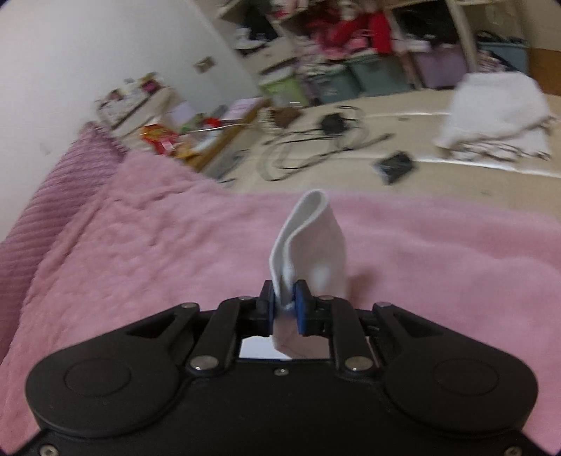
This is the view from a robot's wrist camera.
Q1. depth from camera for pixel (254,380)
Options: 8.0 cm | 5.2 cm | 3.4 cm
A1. 5.2 cm

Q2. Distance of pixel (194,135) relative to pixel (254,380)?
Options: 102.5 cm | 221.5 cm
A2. 102.5 cm

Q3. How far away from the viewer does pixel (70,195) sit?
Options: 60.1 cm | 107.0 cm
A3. 107.0 cm

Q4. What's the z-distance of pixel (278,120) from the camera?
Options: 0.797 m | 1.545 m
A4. 0.797 m

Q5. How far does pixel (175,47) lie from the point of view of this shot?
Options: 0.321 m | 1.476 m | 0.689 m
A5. 1.476 m

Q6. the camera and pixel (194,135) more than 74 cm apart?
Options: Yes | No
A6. Yes

